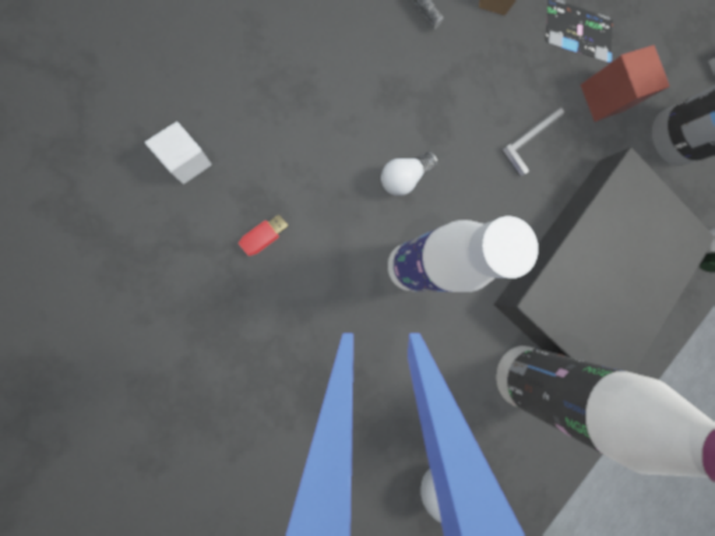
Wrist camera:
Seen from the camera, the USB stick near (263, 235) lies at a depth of 251 mm.
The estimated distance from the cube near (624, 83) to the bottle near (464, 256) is 300 mm.
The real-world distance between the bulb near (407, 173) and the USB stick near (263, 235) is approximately 132 mm.
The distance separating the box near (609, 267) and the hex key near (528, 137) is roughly 149 mm.
